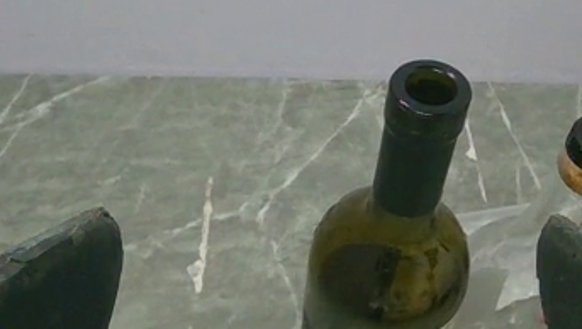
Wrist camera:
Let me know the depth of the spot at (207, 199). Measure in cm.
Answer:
approximately 58.4 centimeters
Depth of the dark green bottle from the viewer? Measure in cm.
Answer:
approximately 30.8 centimeters
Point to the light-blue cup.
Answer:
not in this picture
